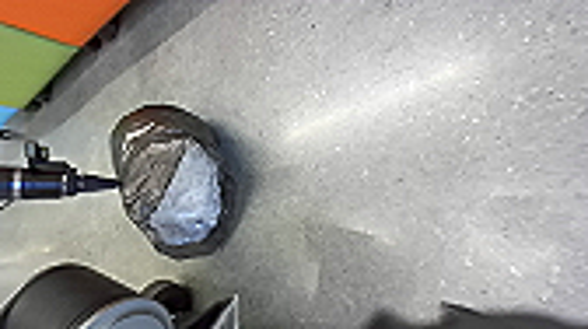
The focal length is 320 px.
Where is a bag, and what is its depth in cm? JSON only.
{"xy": [148, 176], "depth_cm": 61.2}
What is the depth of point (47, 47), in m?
1.056
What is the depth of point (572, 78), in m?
0.432
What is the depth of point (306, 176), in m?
0.657
